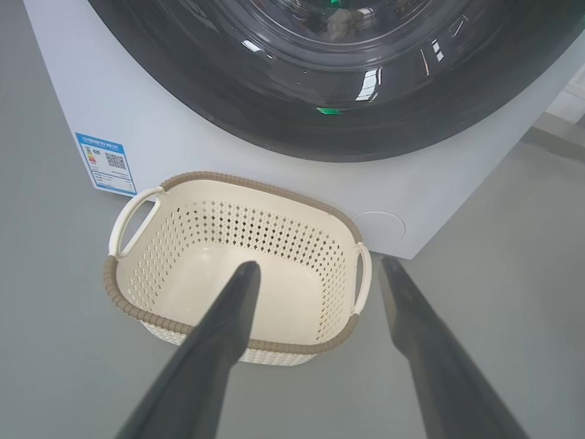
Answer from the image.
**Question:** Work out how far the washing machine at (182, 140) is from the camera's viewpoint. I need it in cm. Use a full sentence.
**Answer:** From the lens, the washing machine at (182, 140) is about 40.0cm away.

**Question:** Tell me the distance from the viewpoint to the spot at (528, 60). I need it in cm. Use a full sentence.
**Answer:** The camera sees the spot at (528, 60) at a depth of 23.1cm.

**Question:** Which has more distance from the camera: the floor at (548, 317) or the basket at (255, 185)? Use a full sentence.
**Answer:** Checking the basket at (255, 185) against the floor at (548, 317), the farther from the camera turns out to be the floor.

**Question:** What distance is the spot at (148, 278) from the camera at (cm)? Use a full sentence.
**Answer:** Measured from the camera, the spot at (148, 278) is 39.1cm away.

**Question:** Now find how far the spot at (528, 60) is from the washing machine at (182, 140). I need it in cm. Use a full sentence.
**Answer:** The 3D distance between the washing machine at (182, 140) and the spot at (528, 60) comes to 38.7cm.

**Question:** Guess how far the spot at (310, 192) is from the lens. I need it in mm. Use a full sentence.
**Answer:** The spot at (310, 192) appears at a camera distance of 441mm.

